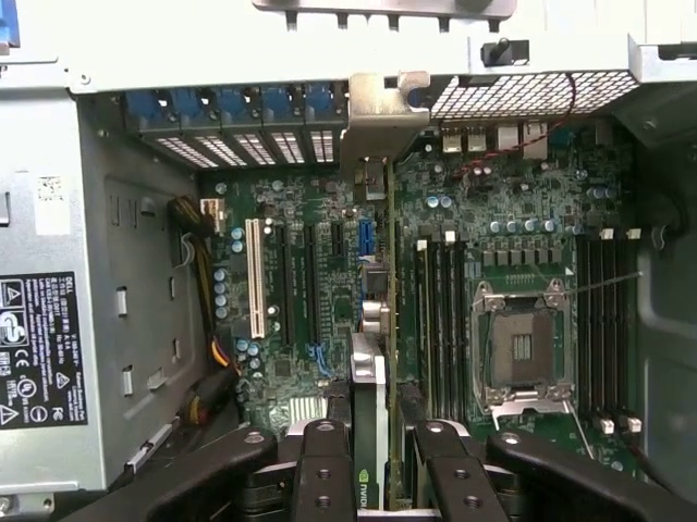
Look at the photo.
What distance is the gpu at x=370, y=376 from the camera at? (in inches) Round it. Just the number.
5
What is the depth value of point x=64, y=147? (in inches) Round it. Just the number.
7
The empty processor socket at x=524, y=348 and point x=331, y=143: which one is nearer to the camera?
point x=331, y=143
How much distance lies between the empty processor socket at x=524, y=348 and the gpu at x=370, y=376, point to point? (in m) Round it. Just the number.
0.23
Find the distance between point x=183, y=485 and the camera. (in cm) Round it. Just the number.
8
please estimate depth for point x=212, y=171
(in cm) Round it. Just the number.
31
